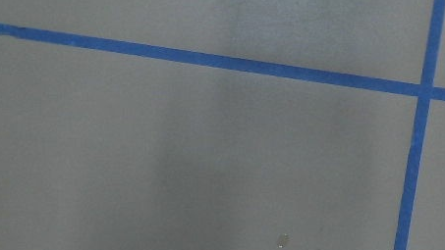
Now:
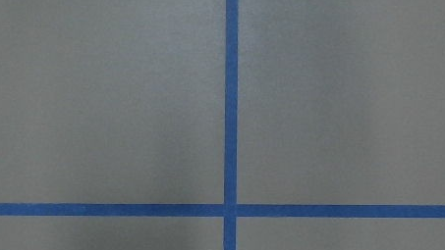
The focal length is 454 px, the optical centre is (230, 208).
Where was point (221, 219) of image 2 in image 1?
[415, 98]
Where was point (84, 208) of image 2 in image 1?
[280, 68]
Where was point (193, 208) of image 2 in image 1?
[388, 84]
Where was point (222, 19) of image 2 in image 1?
out of view
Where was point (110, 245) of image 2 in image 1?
[301, 108]
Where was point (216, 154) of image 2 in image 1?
[419, 34]
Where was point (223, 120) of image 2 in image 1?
[431, 1]
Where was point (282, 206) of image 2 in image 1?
out of view
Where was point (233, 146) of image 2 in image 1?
[437, 29]
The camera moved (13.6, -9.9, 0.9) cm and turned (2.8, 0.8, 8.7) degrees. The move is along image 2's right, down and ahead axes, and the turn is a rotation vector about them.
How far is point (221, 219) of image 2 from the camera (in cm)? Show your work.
Same point in image 1: (415, 98)
Lens distortion: small
Corrected for the turn = (415, 98) rotated by (-2.8, -0.8, -8.7) degrees = (389, 96)
Shift in x = 389 - 221 = 168 px
Pixels from centre = 389 - 230 = 159 px
Depth = (focal length * move right - pixels from centre * move ahead) / shift = (454 * 13.6 - 159 * 0.9) / 168 = (6174.4 - 143.1) / 168 = 6031.3 / 168 = 35.9 cm
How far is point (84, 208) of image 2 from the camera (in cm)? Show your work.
Same point in image 1: (280, 68)
Lens distortion: small
Corrected for the turn = (280, 68) rotated by (-2.8, -0.8, -8.7) degrees = (253, 87)
Shift in x = 253 - 84 = 169 px
Pixels from centre = 253 - 230 = 23 px
Depth = (focal length * move right - pixels from centre * move ahead) / shift = (454 * 13.6 - 23 * 0.9) / 169 = (6174.4 - 20.7) / 169 = 6153.7 / 169 = 36.4 cm
